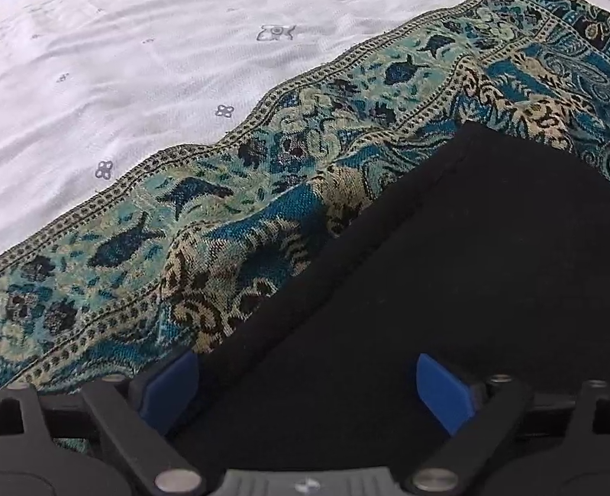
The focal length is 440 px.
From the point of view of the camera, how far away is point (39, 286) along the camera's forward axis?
19.1 centimetres

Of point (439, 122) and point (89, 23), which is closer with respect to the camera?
point (439, 122)

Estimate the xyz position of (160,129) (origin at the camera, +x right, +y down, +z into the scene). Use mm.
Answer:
(-90, -73, 258)

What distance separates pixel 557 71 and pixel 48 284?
357 millimetres

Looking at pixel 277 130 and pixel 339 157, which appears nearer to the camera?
pixel 339 157

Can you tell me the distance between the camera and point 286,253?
7.38 inches

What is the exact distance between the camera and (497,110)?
9.25 inches

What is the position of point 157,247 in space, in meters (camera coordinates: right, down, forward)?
(-0.069, 0.000, 0.200)

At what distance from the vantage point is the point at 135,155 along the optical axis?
0.796ft

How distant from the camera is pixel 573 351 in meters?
0.144

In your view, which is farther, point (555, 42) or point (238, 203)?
point (555, 42)

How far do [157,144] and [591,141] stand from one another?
10.17 inches

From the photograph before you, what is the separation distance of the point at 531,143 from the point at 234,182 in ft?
0.529

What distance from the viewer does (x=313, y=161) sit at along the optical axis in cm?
22.6

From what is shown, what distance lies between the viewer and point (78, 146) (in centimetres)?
25.7

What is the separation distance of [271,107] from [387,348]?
16.1 cm

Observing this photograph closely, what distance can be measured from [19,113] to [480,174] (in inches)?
13.36

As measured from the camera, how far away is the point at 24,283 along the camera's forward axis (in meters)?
0.191

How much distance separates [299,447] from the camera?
0.141 metres

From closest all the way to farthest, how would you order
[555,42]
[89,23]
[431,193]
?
[431,193]
[555,42]
[89,23]

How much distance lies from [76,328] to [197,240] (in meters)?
0.069

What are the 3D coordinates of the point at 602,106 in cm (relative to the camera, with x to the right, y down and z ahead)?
(20.9, -9.9, 24.8)

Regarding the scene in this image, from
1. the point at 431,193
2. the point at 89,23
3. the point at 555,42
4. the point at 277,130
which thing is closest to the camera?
the point at 431,193
